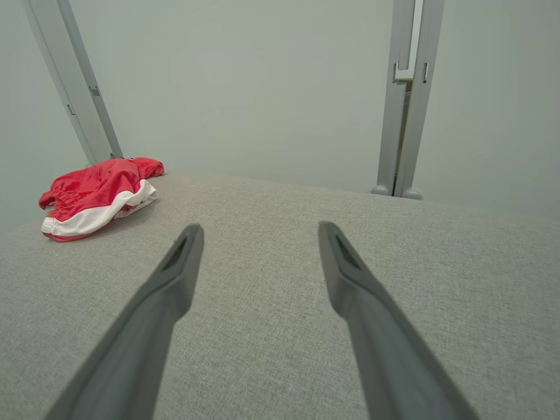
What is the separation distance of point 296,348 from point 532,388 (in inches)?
5.79

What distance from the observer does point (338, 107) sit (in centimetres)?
66.7

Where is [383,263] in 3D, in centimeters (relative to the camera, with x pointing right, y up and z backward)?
(9.9, -5.1, -28.7)

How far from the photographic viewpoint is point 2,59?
29.26 inches

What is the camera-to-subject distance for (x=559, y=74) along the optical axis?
48.5 centimetres

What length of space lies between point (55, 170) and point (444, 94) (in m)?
1.160

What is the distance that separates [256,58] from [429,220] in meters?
0.555

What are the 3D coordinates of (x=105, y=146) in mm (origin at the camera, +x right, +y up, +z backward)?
(-699, 257, -1085)

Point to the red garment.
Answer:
(95, 192)

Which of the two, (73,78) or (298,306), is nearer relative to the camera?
(298,306)

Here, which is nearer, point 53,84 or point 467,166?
point 467,166

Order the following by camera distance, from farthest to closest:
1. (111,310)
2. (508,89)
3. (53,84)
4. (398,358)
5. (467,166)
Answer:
(53,84) → (467,166) → (508,89) → (111,310) → (398,358)

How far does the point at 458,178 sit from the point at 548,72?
224 mm

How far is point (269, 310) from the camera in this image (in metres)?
0.246

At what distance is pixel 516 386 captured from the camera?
7.36 inches

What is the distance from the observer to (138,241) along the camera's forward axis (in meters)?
0.347

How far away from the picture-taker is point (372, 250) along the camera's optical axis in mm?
303

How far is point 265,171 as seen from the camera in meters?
0.842
